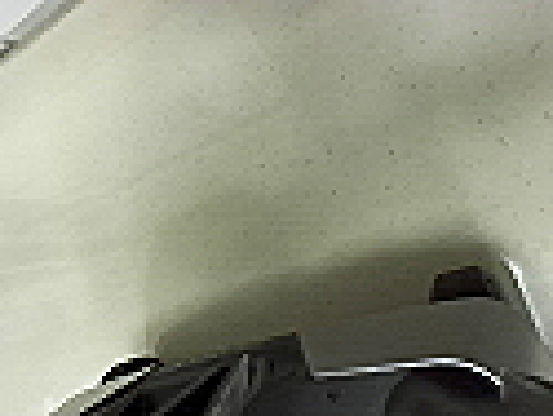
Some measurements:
What's the depth to the spot at pixel x=524, y=134, in inches? Just the number.
19.0
Report the depth value at the spot at pixel x=303, y=241. (in inches) Just the number.
25.0
Tell me the distance from the viewpoint to the spot at pixel x=152, y=276. (in inches) Just the number.
31.3
Given the spot at pixel x=179, y=325 and the spot at pixel x=466, y=95, return the one farther from the camera.
spot at pixel x=179, y=325
The spot at pixel x=546, y=130 and the spot at pixel x=179, y=325: distance, in inches? Just the number.
26.5
Estimate depth: the spot at pixel x=546, y=130. (in inches) Just the number.
18.5
I'd like the distance from the camera to the spot at pixel x=506, y=157. (in inches) Just the number.
19.4
How far is the spot at pixel x=152, y=276 located from the spot at pixel x=524, y=134, in inches? Just the number.
26.5
